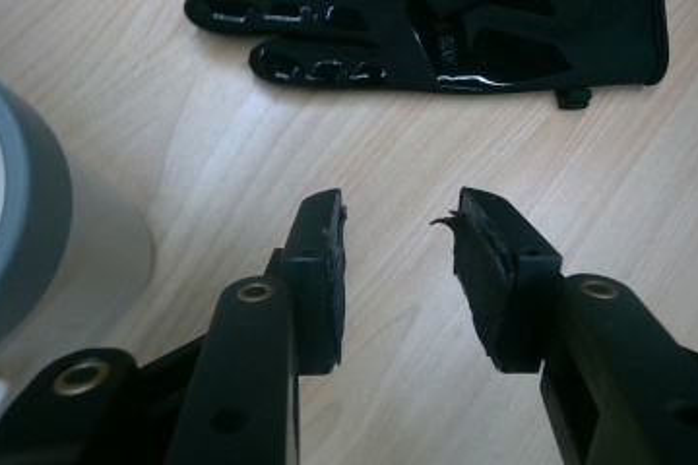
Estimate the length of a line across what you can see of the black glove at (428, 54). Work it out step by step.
Actual size: about 19.1 cm
Opposite edges: (251, 54), (667, 54)
Size in pixels = 667 - 251 = 416 px
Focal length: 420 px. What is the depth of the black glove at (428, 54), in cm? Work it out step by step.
Distance = focal length * actual size / size in pixels = 420 * 19.1 / 416 = 19.3 cm
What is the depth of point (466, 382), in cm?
17.3
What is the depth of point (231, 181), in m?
0.177
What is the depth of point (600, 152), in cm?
19.9
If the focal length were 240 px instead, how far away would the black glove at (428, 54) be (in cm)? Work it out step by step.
Distance = focal length * actual size / size in pixels = 240 * 19.1 / 416 = 11.0 cm
